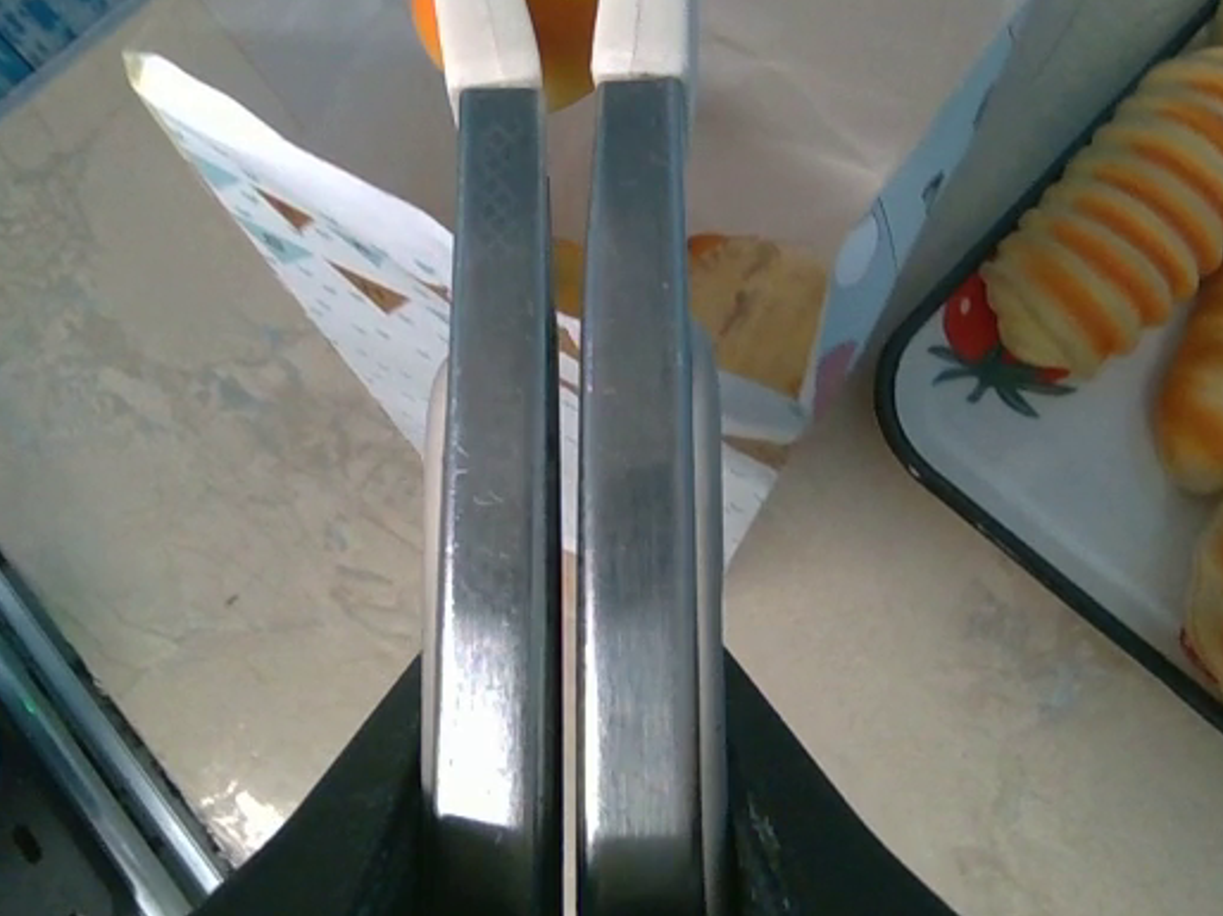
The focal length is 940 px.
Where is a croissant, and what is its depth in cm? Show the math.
Position in the image: (1174, 182)
Opposite edges: (1080, 150), (1215, 270)
Span in pixels = √((1215 − 1080)² + (270 − 150)²) = 181 px
Actual span ≈ 6.7 cm
Depth = focal length × actual span ÷ span in pixels = 940 × 6.7 ÷ 181 = 34.8 cm
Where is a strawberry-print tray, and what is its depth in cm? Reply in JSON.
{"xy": [1043, 455], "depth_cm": 36.1}
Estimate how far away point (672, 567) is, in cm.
6.7
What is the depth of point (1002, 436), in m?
0.365
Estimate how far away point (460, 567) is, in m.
0.070
